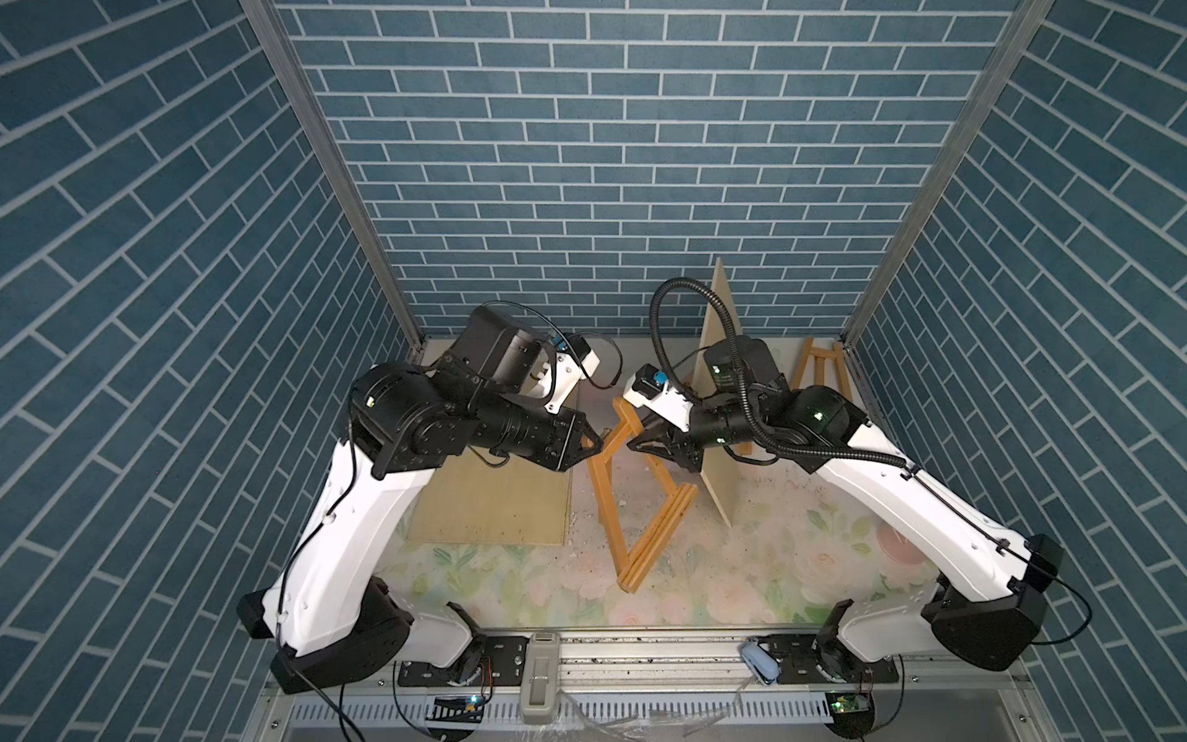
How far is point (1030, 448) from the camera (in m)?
0.732
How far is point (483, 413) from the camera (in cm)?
41.3
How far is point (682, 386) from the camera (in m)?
0.548
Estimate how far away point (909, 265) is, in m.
1.039
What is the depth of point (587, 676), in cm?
74.4
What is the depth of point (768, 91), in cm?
80.8
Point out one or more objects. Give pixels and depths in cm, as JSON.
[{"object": "grey rail handle", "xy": [541, 675], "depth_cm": 72.3}]
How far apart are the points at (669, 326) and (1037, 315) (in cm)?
73.3
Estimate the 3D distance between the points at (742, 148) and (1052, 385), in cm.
65.1
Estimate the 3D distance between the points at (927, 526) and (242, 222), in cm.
97.1
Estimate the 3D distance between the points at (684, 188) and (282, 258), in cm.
75.2
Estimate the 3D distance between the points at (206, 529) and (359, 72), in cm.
76.1
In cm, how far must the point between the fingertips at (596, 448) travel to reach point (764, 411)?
20.3
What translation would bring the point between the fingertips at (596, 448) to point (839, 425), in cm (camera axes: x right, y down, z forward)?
25.1, -3.9, -9.8
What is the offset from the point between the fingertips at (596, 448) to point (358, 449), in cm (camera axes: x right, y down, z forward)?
-17.2, -3.3, -21.6
